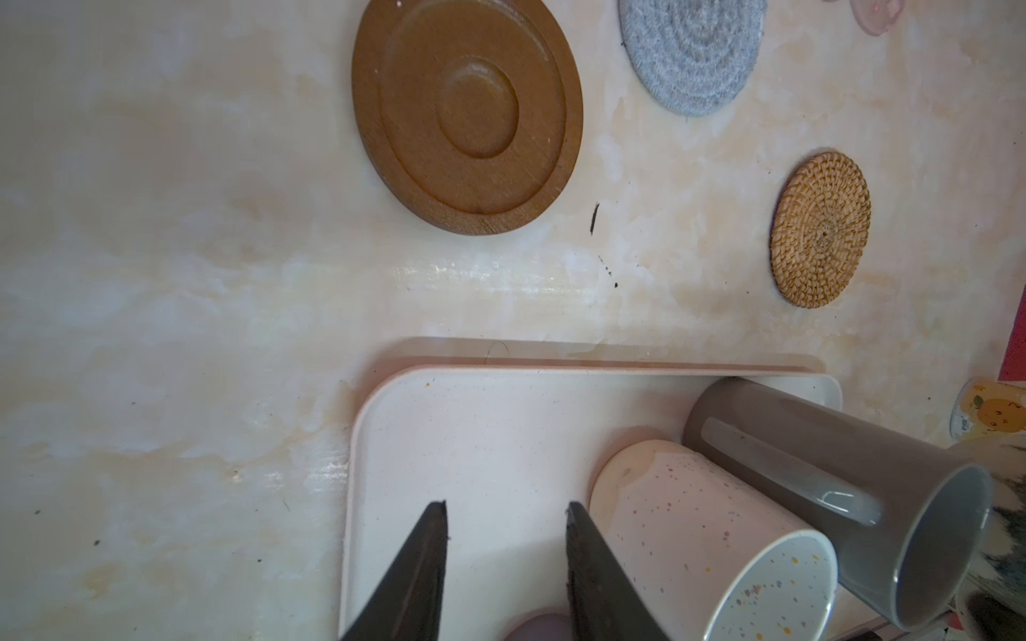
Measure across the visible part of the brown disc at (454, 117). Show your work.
True size ≈ 10.8 cm
Opposite edges: (356, 117), (582, 117)
Size in pixels = 582 - 356 = 226 px
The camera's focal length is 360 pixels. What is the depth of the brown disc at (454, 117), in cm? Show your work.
Distance = focal length · true size / size in pixels = 360 · 10.8 / 226 = 17.2 cm
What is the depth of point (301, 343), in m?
0.164
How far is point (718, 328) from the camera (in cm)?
25.6
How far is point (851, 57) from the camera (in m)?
0.260
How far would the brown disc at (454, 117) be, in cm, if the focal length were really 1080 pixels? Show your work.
Distance = focal length · true size / size in pixels = 1080 · 10.8 / 226 = 51.6 cm
